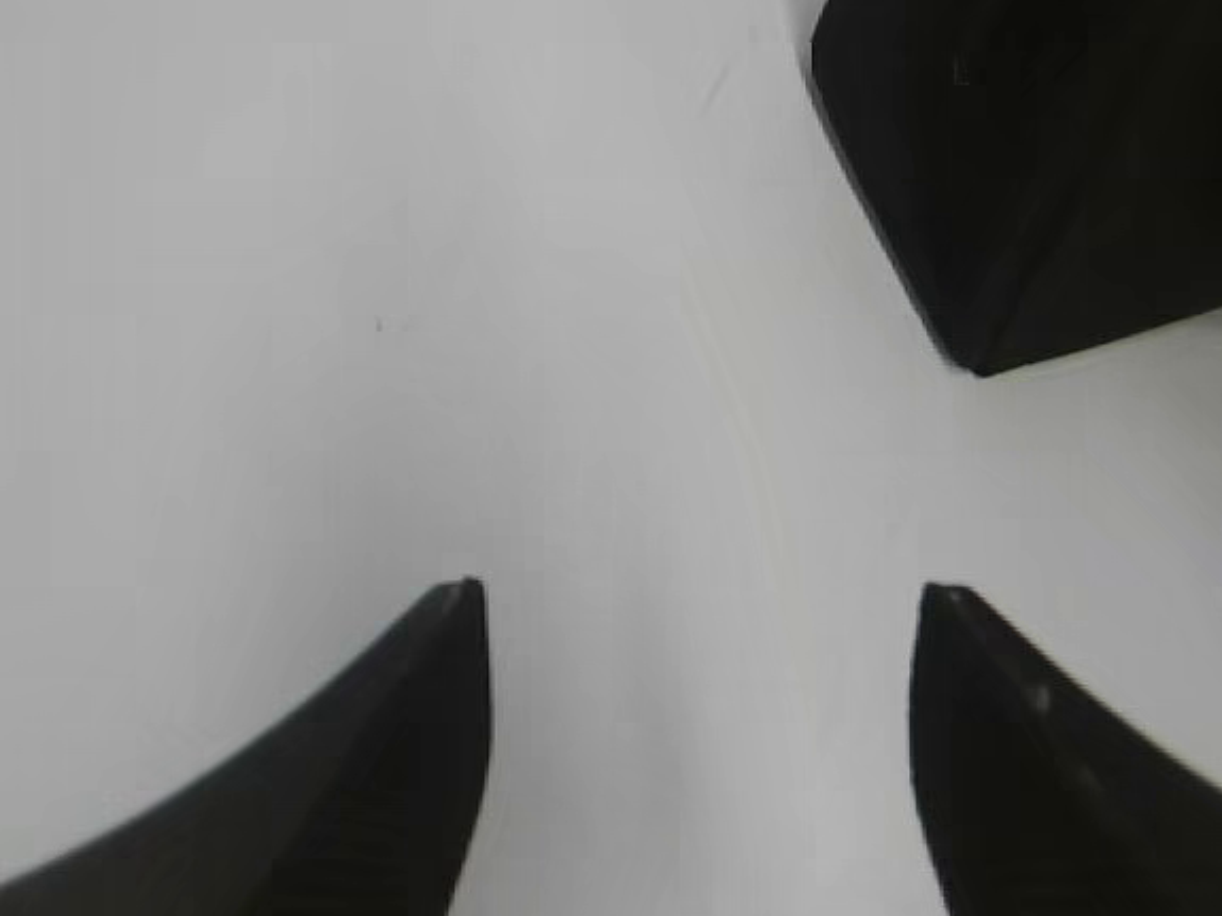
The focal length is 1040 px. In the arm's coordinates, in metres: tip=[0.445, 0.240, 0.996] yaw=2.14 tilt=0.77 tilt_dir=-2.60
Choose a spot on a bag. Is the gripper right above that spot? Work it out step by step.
Bag: at (1063, 120)
Where the gripper would land: (667, 764)
Error right in the image ≈ 0.106 m
Error up in the image ≈ 0.164 m
Image right, in the arm's axes = (cos(yaw), sin(yaw)) = (cos(2.14), sin(2.14)) = (-0.539, 0.842)
Image up, in the arm's axes = (-sin(yaw), cos(yaw)) = (-0.842, -0.539)
Move = error right × image right + error up × image up = 0.106 × (-0.539, 0.842) + 0.164 × (-0.842, -0.539) = (-0.195, 0.001) m
Target = tip + move = (0.445, 0.240) + (-0.195, 0.001) = (0.250, 0.241) m
Distance to move = √((-0.195)² + 0.001²) = 0.195 m
Lined up (within 0.02 m)? 0.195 ≥ 0.02, so no
